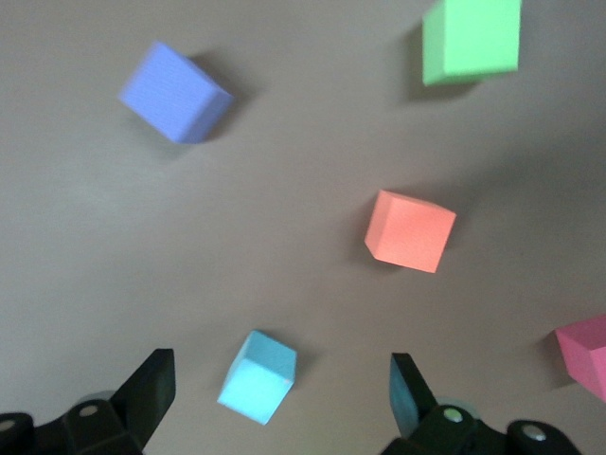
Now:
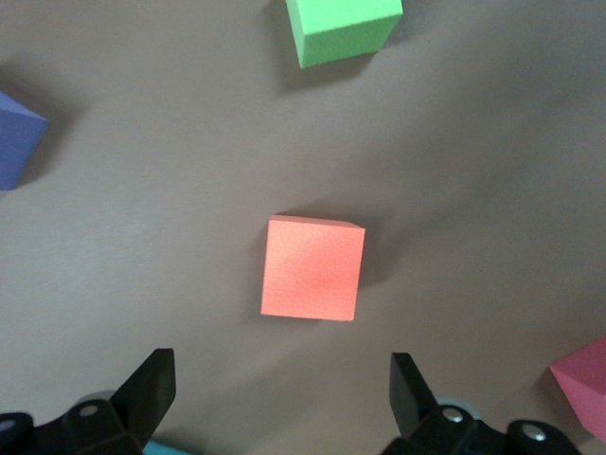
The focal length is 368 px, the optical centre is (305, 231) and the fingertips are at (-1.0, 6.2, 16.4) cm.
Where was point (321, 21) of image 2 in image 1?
[459, 67]
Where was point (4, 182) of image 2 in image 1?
[195, 137]
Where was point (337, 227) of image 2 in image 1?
[435, 208]
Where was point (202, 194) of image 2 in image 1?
[332, 166]
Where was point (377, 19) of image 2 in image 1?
[498, 71]
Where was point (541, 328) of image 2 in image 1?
[555, 301]
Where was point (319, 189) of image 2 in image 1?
[419, 176]
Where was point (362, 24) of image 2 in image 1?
[485, 72]
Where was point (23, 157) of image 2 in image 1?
[211, 121]
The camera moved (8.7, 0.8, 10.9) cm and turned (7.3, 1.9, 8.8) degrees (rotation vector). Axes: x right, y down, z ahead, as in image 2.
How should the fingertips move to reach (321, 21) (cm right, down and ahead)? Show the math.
Match in image 1: (459, 67)
Lens distortion: small
Corrected for the turn = (459, 67) rotated by (-7.3, -1.9, -8.8) degrees = (416, 103)
Shift in x = 416 - 321 = 95 px
Pixels from centre = 416 - 305 = 111 px
Depth = (focal length * move right - pixels from centre * move ahead) / shift = (368 * 8.7 - 111 * 10.9) / 95 = (3201.6 - 1209.9) / 95 = 1991.7 / 95 = 21.0 cm
Right of the camera = (x - centre x) * depth / focal length = (321 - 305) * 21.0 / 368 = 0.9 cm
Down from the camera = (y - centre y) * depth / focal length = (21 - 231) * 21.0 / 368 = -12.0 cm
From the fingertips = (right, down, depth) - fingertips = (0.9, -12.0, 21.0) - (-1.0, 6.2, 16.4) = (1.9, -18.2, 4.6) cm
If I closed now, would that point be between the fingertips? no
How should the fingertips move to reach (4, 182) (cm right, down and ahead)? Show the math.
Match in image 1: (195, 137)
Lens distortion: small
Corrected for the turn = (195, 137) rotated by (-7.3, -1.9, -8.8) degrees = (175, 203)
Shift in x = 175 - 4 = 171 px
Pixels from centre = 175 - 305 = -130 px
Depth = (focal length * move right - pixels from centre * move ahead) / shift = (368 * 8.7 - (-130) * 10.9) / 171 = (3201.6 - (-1417)) / 171 = 4618.6 / 171 = 27.0 cm
Right of the camera ≈ -22.4 cm
Down from the camera ≈ -3.6 cm
From the fingertips = (right, down, depth) - fingertips = (-22.4, -3.6, 27.0) - (-1.0, 6.2, 16.4) = (-21.4, -9.8, 10.6) cm
If I closed now, would that point be between the fingertips? no
